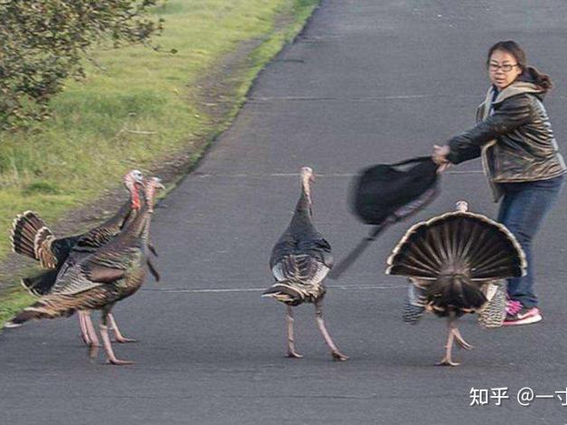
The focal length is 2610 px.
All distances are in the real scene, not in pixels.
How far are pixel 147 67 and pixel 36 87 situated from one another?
12.2m

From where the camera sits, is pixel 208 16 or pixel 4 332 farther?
pixel 208 16

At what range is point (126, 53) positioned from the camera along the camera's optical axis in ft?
136

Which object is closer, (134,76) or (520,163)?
(520,163)

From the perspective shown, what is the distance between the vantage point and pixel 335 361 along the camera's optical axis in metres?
15.0

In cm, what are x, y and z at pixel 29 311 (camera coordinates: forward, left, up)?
(1417, 138, -54)

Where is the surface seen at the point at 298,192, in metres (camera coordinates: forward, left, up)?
(24.72, -0.15, 0.19)

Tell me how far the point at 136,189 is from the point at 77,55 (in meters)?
13.0

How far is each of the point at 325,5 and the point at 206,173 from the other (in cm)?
3039

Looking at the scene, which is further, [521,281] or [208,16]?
[208,16]

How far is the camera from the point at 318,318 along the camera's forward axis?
15.0 meters

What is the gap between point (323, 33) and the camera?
4703 centimetres

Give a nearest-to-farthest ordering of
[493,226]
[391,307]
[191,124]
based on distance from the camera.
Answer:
[493,226]
[391,307]
[191,124]

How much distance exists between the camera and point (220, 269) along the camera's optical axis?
19594 mm

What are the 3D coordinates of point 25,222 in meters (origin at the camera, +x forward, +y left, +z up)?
(16.28, 1.61, -0.06)

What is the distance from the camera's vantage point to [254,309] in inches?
688

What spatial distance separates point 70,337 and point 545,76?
3406 mm

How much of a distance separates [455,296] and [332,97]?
66.7 ft

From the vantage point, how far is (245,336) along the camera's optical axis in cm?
1622

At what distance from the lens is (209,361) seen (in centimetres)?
1512

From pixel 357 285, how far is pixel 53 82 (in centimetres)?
827

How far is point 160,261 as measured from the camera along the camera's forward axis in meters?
20.1

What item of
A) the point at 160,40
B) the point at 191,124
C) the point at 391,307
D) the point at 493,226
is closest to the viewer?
the point at 493,226
